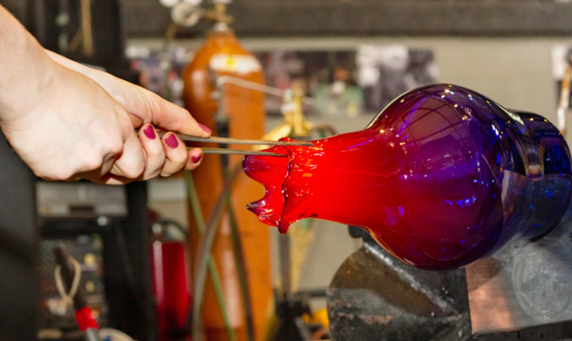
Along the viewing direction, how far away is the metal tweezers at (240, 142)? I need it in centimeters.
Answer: Estimated at 97.3cm.
